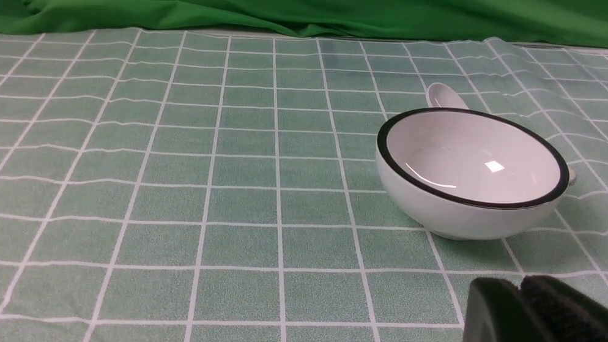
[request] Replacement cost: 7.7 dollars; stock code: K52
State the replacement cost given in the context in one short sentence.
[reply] The replacement cost is 7.7 dollars.
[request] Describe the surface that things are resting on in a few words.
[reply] green cloth with white grid lines
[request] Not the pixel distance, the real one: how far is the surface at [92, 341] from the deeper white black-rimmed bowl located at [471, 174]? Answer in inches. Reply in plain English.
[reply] Just about 9.9 inches.
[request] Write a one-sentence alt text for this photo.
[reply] A white bowl with a black rim sits on a green and white checked cloth, with a white object partly hidden behind it.
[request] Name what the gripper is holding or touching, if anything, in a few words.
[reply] nothing that can be seen
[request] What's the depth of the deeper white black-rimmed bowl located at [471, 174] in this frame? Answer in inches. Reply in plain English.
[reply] I'd say 14.7 inches.
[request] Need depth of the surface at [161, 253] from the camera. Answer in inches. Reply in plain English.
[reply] I'd estimate 12.7 inches.
